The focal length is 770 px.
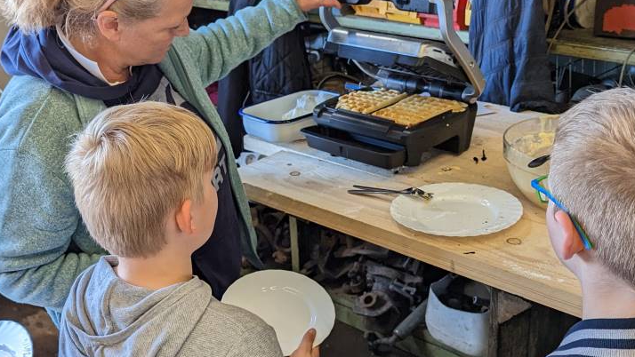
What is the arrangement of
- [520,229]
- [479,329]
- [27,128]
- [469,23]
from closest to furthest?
1. [27,128]
2. [520,229]
3. [479,329]
4. [469,23]

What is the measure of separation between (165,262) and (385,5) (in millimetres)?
1985

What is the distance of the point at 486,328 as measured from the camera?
2.26 metres

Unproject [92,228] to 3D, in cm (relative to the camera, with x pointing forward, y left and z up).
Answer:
(113, 33, -7)

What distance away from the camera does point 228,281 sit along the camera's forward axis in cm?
176

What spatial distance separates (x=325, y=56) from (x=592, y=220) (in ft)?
8.39

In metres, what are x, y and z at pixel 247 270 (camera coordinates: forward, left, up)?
(2.67, 0.24, -0.32)

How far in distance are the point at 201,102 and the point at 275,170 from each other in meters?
0.43

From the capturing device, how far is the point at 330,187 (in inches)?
77.5

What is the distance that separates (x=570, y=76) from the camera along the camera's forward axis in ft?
10.0

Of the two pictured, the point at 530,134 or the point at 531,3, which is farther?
the point at 531,3

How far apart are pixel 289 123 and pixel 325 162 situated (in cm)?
20

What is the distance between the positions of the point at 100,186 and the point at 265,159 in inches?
44.0

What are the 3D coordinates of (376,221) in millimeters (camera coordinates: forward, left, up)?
(1771, -135, -100)

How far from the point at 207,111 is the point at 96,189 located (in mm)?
648

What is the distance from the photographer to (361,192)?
6.29 feet

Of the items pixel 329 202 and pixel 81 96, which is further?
pixel 329 202

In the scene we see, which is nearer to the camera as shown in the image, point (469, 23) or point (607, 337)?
point (607, 337)

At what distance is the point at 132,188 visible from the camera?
108cm

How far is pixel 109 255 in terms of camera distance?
1.38 metres

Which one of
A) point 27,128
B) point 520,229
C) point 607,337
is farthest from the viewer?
point 520,229

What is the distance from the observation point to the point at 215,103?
137 inches

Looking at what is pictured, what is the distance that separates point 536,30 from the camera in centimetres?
255
